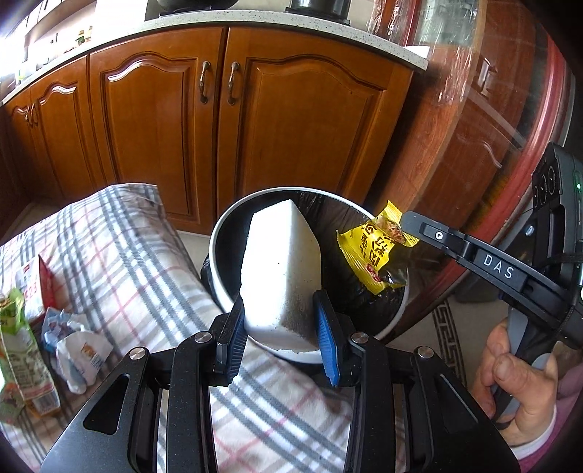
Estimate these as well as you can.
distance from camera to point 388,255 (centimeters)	14
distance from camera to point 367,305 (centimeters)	25
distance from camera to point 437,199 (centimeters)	46
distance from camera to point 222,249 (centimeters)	21
